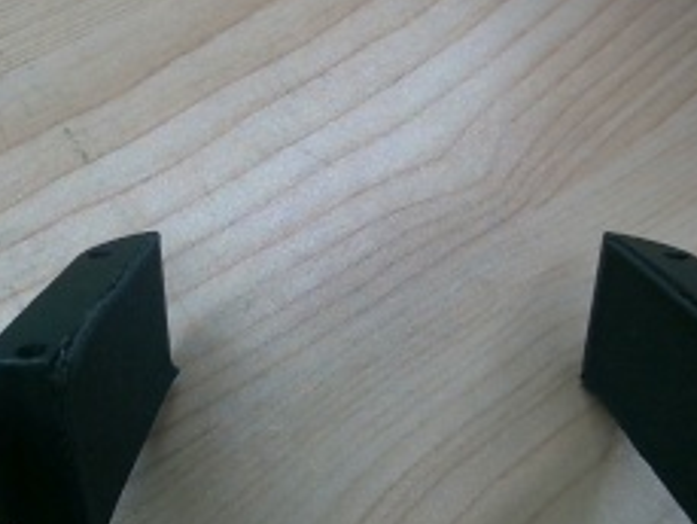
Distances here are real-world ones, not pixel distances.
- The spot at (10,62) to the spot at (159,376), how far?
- 0.084 m.
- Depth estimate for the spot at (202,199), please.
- 0.121 m.
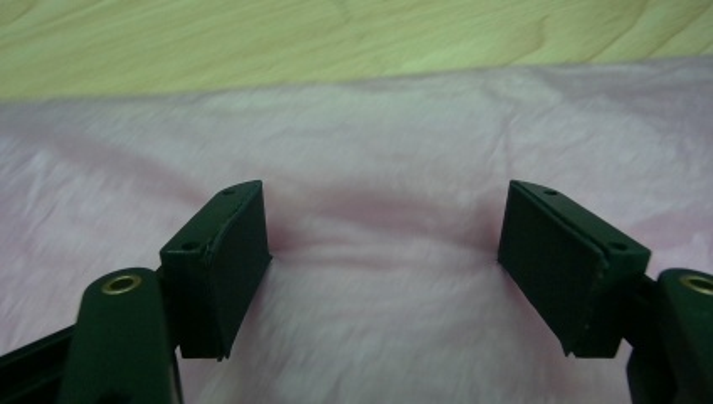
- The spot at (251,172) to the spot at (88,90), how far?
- 0.073 m.
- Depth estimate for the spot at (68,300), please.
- 0.102 m.
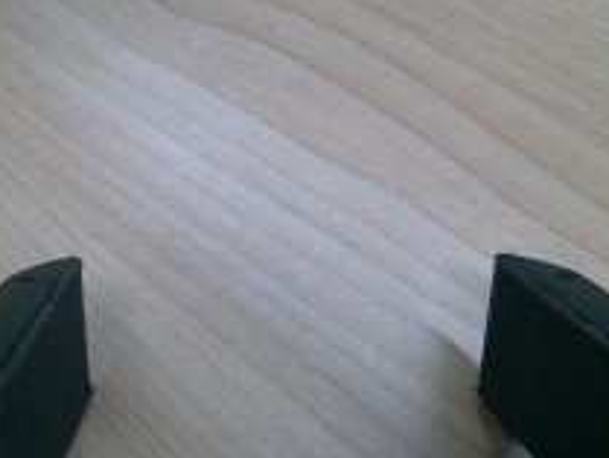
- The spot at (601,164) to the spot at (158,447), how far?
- 0.103 m.
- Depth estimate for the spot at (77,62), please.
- 0.140 m.
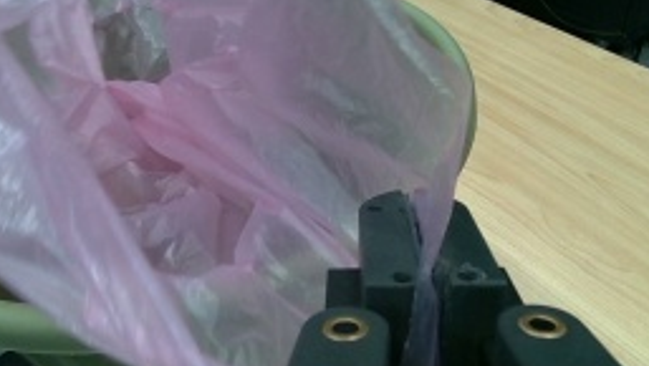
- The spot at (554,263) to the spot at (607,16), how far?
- 1.577 m.
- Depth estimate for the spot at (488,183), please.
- 0.441 m.
